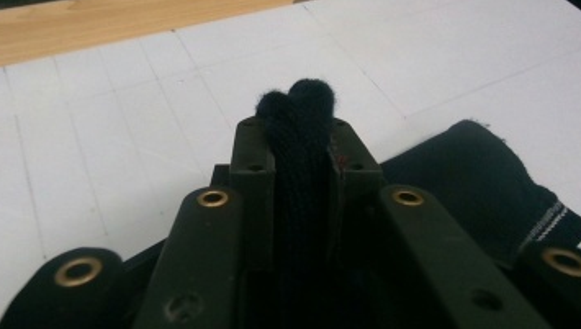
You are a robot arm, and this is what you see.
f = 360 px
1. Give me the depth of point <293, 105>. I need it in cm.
Depth: 9.9 centimetres.
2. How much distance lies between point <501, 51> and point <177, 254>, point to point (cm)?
They're about 36.7 centimetres apart.
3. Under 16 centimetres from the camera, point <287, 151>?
yes
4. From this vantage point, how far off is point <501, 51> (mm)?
Somewhere near 335 millimetres.
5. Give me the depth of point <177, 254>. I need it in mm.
About 61 millimetres.
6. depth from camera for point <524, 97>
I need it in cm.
Estimated at 30.2 centimetres.
